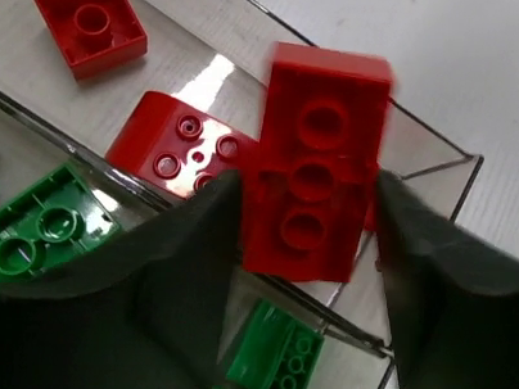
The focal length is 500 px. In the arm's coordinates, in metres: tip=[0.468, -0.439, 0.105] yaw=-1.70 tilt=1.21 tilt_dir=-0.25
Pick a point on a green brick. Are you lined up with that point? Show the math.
Green brick: at (275, 361)
Going straight down, the gripper lands at: (303, 179)
Error right in the image ≈ 0.007 m (measured in the arm's xy plane; from this camera angle, the point appears left of the landing spot)
Error up in the image ≈ -0.059 m
Image right, in the arm's axes = (cos(yaw), sin(yaw)) = (cos(-1.70), sin(-1.70)) = (-0.129, -0.992)
Image up, in the arm's axes = (-sin(yaw), cos(yaw)) = (0.992, -0.129)
Move = error right × image right + error up × image up = 0.007 × (-0.129, -0.992) + (-0.059) × (0.992, -0.129) = (-0.059, 0.001) m
New position = tip + move = (0.468, -0.439) + (-0.059, 0.001) = (0.409, -0.438) m
Length of the move = √((-0.059)² + 0.001²) = 0.059 m
Lined up (within 0.02 m)? 0.059 ≥ 0.02, so no
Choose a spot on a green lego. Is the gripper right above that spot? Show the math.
Green lego: at (55, 221)
Going straight down, the gripper lands at: (303, 179)
Error right in the image ≈ -0.077 m
Error up in the image ≈ -0.008 m
Image right, in the arm's axes = (cos(yaw), sin(yaw)) = (cos(-1.70), sin(-1.70)) = (-0.129, -0.992)
Image up, in the arm's axes = (-sin(yaw), cos(yaw)) = (0.992, -0.129)
Move = error right × image right + error up × image up = -0.077 × (-0.129, -0.992) + (-0.008) × (0.992, -0.129) = (0.002, 0.077) m
New position = tip + move = (0.468, -0.439) + (0.002, 0.077) = (0.470, -0.362) m
Length of the move = √(0.002² + 0.077²) = 0.077 m
Lined up (within 0.02 m)? 0.077 ≥ 0.02, so no
